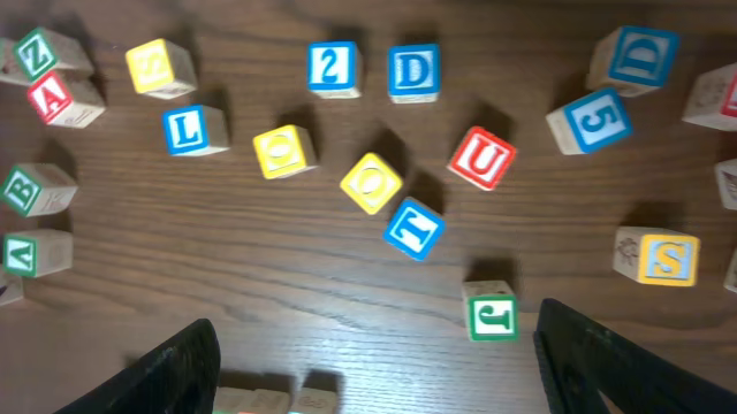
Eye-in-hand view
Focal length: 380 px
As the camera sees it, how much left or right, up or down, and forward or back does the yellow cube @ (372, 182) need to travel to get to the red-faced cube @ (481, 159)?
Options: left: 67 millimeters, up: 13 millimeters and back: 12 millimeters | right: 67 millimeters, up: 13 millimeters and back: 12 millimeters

right: 67 millimeters, up: 13 millimeters and back: 12 millimeters

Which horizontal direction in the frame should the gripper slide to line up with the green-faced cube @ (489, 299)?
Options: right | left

right

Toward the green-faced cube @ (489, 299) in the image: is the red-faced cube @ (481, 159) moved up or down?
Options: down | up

down

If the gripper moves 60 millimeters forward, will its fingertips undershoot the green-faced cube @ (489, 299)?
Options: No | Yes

Yes

